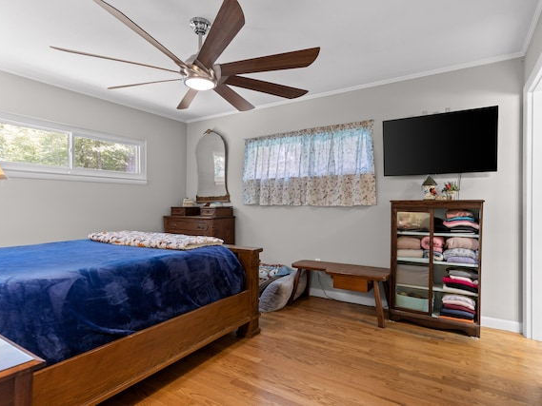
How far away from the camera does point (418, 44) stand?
260 centimetres

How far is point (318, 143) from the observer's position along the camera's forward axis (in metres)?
3.82

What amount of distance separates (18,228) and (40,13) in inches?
85.4

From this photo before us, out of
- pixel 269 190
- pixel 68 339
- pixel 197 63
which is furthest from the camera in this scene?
pixel 269 190

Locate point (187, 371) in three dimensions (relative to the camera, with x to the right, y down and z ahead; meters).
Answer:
(-0.58, 1.18, 2.17)

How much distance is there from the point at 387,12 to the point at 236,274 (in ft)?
7.67

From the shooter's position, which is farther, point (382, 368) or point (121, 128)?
point (121, 128)

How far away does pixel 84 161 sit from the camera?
3.92m

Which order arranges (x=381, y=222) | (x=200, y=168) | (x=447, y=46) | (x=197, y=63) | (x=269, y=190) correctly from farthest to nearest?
(x=200, y=168)
(x=269, y=190)
(x=381, y=222)
(x=447, y=46)
(x=197, y=63)

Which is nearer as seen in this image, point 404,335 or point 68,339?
point 68,339

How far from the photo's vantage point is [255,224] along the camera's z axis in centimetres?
440

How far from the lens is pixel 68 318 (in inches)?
61.6

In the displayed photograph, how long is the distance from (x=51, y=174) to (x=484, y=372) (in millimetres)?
4509

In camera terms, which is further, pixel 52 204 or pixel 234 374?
pixel 52 204

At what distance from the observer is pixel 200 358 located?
2342mm

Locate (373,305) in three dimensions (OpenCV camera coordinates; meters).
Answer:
(1.18, 1.17, 3.45)

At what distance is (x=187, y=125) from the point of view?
5201 mm

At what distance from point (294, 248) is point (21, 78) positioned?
11.8 feet

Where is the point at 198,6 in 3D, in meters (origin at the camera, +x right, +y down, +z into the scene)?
(-0.50, -1.36, 2.14)

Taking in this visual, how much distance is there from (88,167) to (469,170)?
4.32 m

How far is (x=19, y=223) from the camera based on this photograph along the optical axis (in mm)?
3317

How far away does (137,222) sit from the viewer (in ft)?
14.6

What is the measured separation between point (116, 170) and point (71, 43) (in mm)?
1874
